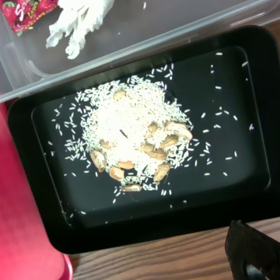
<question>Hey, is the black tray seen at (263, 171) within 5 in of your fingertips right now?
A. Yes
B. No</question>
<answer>B</answer>
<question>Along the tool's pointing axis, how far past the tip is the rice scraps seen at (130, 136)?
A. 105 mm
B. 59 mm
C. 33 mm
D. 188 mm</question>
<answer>D</answer>
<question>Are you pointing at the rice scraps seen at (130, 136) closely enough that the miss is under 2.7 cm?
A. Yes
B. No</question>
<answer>B</answer>
